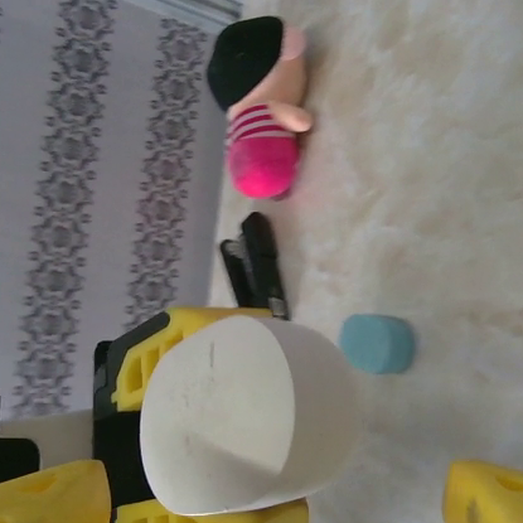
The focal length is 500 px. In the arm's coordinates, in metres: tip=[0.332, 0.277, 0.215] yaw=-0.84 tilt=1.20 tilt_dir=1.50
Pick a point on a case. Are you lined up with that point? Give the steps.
Case: at (248, 412)
Going straight down, the gripper lands at: (282, 484)
Error right in the picture ≈ -0.004 m
Error up in the picture ≈ 0.015 m
Picture right, in the arm's axes = (cos(yaw), sin(yaw)) = (cos(-0.84), sin(-0.84)) = (0.667, -0.745)
Picture up, in the arm's axes = (-sin(yaw), cos(yaw)) = (0.745, 0.667)
Move = error right * picture right + error up * picture up = -0.004 * (0.667, -0.745) + 0.015 * (0.745, 0.667) = (0.009, 0.013) m
Goal = tip + move = (0.332, 0.277) + (0.009, 0.013) = (0.341, 0.290) m
Distance to move = sqrt(0.009^2 + 0.013^2) = 0.016 m
Lined up (within 0.02 m)? 0.016 < 0.02, so yes
